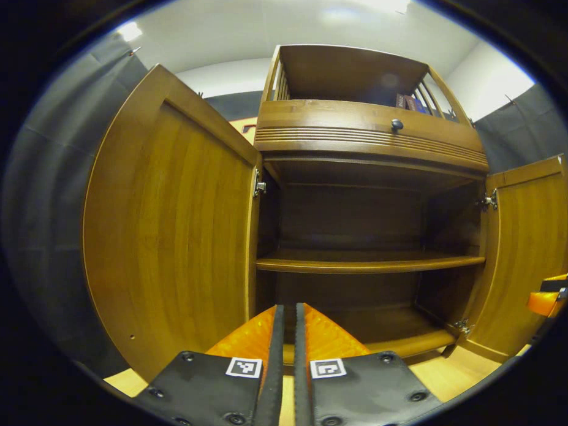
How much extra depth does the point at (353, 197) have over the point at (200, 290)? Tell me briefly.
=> Roughly 42.3 centimeters farther from the camera.
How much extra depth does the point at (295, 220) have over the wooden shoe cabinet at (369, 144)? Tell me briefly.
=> Roughly 31.8 centimeters farther from the camera.
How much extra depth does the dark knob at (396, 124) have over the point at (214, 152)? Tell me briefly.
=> Roughly 9.2 centimeters farther from the camera.
